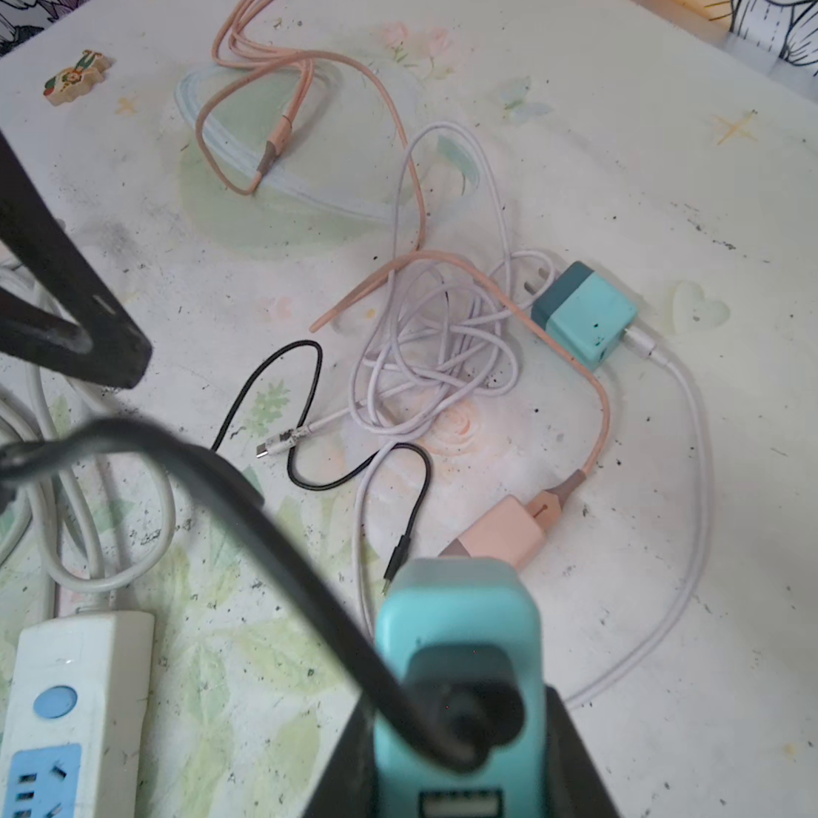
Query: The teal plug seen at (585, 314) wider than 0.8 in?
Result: yep
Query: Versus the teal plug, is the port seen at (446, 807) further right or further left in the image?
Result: left
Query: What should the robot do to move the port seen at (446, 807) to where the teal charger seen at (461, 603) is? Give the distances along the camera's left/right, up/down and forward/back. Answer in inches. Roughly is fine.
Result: right: 0 in / up: 1 in / forward: 0 in
